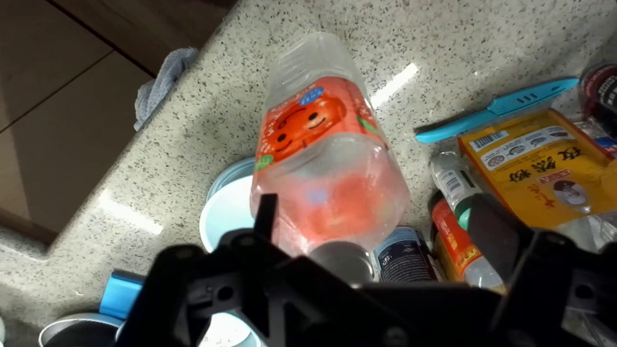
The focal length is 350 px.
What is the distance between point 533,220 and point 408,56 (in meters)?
0.218

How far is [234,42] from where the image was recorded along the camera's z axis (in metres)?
0.385

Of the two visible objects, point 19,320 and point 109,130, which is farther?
point 109,130

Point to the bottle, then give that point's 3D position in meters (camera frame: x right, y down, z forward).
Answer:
(313, 120), at (0.002, -0.032, 0.212)

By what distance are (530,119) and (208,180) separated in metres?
0.424

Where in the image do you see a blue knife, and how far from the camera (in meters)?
[496, 112], 0.441 meters

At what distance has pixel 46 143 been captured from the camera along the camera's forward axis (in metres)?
0.718

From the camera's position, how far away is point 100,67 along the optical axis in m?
1.004

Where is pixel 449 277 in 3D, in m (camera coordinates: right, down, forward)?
(0.197, 0.147, 0.503)

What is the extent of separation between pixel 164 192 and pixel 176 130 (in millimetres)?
103

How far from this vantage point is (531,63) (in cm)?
41.4

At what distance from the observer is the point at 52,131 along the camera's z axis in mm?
748

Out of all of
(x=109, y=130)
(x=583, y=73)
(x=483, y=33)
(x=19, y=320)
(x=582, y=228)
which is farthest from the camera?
(x=109, y=130)

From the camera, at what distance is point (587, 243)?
1.130ft

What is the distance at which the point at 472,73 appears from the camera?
0.417 metres

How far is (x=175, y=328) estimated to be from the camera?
0.263ft

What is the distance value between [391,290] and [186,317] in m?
0.053

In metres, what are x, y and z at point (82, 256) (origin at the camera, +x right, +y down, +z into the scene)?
(-0.363, 0.131, 0.562)

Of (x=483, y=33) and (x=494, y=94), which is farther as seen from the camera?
(x=494, y=94)
